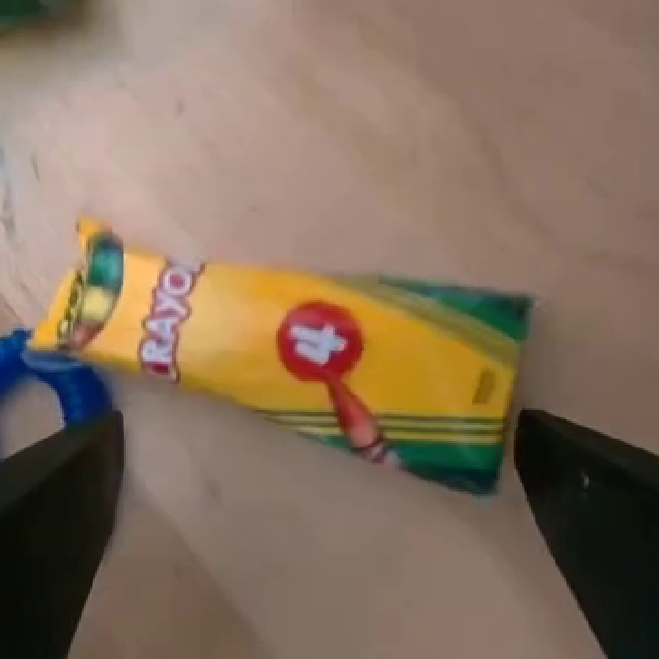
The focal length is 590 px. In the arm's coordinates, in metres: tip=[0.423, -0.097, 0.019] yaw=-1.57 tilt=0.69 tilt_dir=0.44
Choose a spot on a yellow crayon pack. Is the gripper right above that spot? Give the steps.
Yellow crayon pack: at (286, 357)
Going straight down, the gripper lands at: (318, 432)
Offset right in the image: about -0.003 m
Offset up in the image: about 0.013 m
Image right, in the arm's axes = (cos(yaw), sin(yaw)) = (cos(-1.57), sin(-1.57)) = (0.001, -1.000)
Image up, in the arm's axes = (-sin(yaw), cos(yaw)) = (1.000, 0.001)
Move = offset right * image right + offset up * image up = -0.003 * (0.001, -1.000) + 0.013 * (1.000, 0.001) = (0.013, 0.003) m
New position = tip + move = (0.423, -0.097) + (0.013, 0.003) = (0.436, -0.094) m
Distance to move = sqrt(0.013^2 + 0.003^2) = 0.013 m
Lined up (within 0.02 m)? 0.013 < 0.02, so yes
